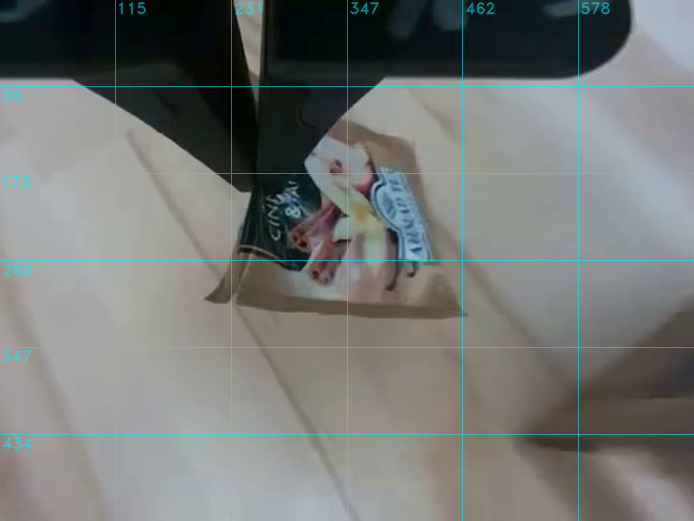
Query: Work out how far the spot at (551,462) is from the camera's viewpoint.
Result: 14.1 centimetres
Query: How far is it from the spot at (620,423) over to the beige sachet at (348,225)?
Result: 9.5 centimetres
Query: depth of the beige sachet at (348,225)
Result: 13.8 centimetres
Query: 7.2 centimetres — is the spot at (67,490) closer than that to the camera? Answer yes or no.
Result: No
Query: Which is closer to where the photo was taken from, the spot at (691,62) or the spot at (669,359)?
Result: The spot at (669,359)
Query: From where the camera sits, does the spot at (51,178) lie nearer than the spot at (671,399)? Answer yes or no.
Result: No
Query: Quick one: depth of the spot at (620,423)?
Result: 13.9 centimetres
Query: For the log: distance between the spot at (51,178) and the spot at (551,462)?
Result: 18.9 centimetres
